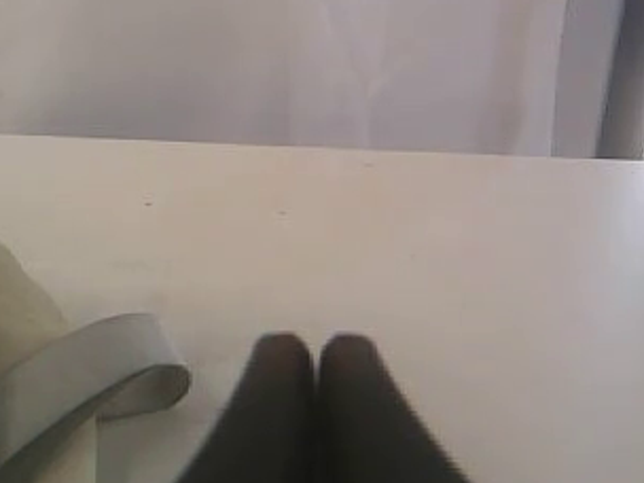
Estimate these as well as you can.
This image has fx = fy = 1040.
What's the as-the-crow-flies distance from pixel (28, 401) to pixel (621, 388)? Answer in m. 0.281 meters
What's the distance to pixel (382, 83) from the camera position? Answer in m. 0.797 meters
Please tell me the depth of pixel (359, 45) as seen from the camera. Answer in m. 0.779 meters
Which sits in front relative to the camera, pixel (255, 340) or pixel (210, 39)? pixel (255, 340)
